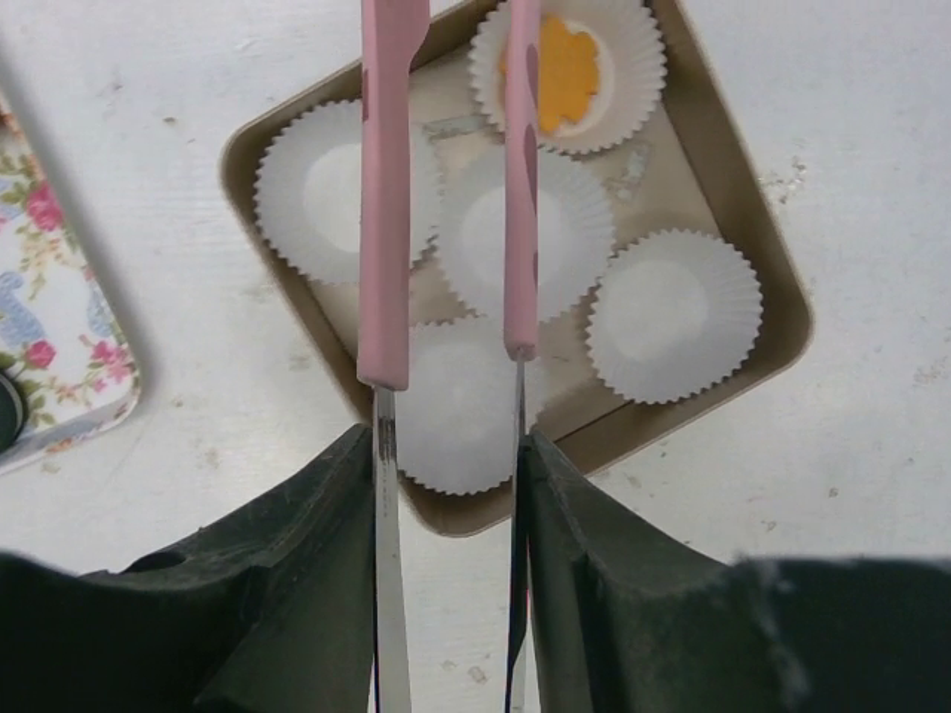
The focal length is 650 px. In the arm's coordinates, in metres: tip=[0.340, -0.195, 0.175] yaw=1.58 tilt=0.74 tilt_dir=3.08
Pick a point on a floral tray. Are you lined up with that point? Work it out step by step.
Floral tray: at (24, 320)
Spot straight below the gripper: (440, 350)
Error right in the image ~ -0.192 m
Error up in the image ~ 0.014 m
Image right, in the arm's axes = (cos(yaw), sin(yaw)) = (cos(1.58), sin(1.58)) = (-0.009, 1.000)
Image up, in the arm's axes = (-sin(yaw), cos(yaw)) = (-1.000, -0.009)
Move = error right * image right + error up * image up = -0.192 * (-0.009, 1.000) + 0.014 * (-1.000, -0.009) = (-0.012, -0.192) m
Goal = tip + move = (0.340, -0.195) + (-0.012, -0.192) = (0.328, -0.387) m
Length of the move = sqrt((-0.012)**2 + (-0.192)**2) = 0.192 m
Lined up (within 0.02 m)? 0.192 >= 0.02, so no
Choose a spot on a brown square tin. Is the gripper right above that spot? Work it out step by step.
Brown square tin: at (758, 256)
Spot straight below the gripper: (440, 350)
Error right in the image ~ 0.136 m
Error up in the image ~ 0.046 m
Image right, in the arm's axes = (cos(yaw), sin(yaw)) = (cos(1.58), sin(1.58)) = (-0.009, 1.000)
Image up, in the arm's axes = (-sin(yaw), cos(yaw)) = (-1.000, -0.009)
Move = error right * image right + error up * image up = 0.136 * (-0.009, 1.000) + 0.046 * (-1.000, -0.009) = (-0.047, 0.136) m
Goal = tip + move = (0.340, -0.195) + (-0.047, 0.136) = (0.293, -0.059) m
Length of the move = sqrt((-0.047)**2 + 0.136**2) = 0.144 m
Lined up (within 0.02 m)? 0.144 >= 0.02, so no
